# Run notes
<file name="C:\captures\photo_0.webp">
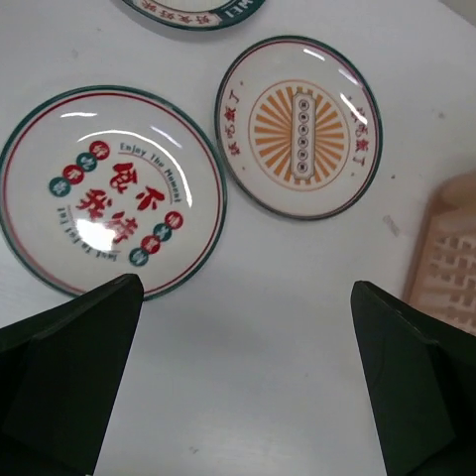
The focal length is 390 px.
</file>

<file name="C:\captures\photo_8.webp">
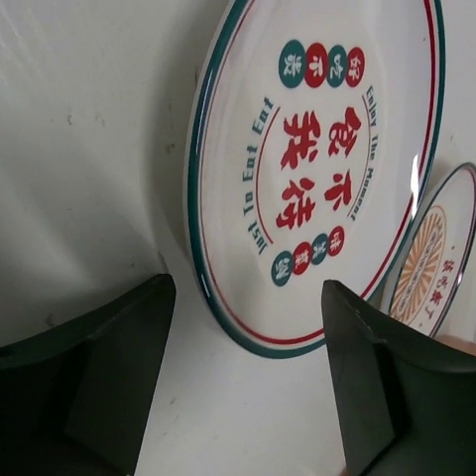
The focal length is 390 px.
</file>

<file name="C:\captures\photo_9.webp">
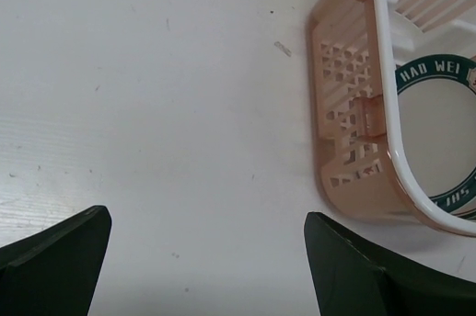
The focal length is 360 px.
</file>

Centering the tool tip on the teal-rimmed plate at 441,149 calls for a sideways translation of 26 cm to the right.
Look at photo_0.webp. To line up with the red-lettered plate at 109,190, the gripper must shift left.
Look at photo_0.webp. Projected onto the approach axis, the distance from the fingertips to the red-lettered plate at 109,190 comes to 19 cm.
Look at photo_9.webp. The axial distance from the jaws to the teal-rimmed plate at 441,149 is 21 cm.
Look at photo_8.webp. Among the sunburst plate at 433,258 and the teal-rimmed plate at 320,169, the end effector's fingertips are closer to the teal-rimmed plate.
